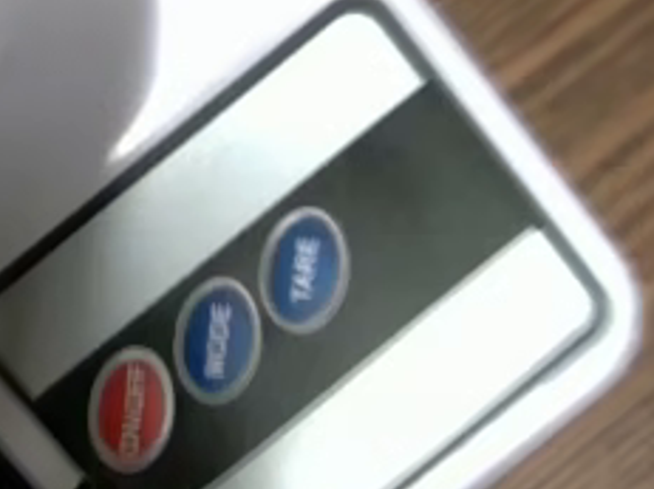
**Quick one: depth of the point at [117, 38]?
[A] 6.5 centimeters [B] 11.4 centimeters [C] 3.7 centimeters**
[B] 11.4 centimeters

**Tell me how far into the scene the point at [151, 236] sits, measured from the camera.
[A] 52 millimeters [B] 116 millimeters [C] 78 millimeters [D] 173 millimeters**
[B] 116 millimeters

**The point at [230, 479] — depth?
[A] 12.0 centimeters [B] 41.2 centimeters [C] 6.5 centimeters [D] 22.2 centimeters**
[A] 12.0 centimeters

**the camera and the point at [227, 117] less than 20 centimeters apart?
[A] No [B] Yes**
[B] Yes

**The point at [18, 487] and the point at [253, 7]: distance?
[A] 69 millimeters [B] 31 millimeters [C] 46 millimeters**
[A] 69 millimeters

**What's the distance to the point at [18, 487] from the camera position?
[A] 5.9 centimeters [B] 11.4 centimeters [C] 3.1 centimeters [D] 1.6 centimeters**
[B] 11.4 centimeters

